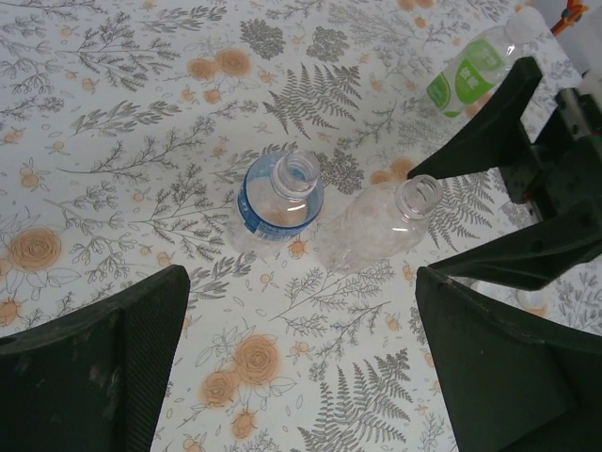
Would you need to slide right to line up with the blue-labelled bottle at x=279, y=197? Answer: Nope
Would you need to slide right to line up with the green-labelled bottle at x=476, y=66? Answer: Yep
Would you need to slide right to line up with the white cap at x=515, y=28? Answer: Yep
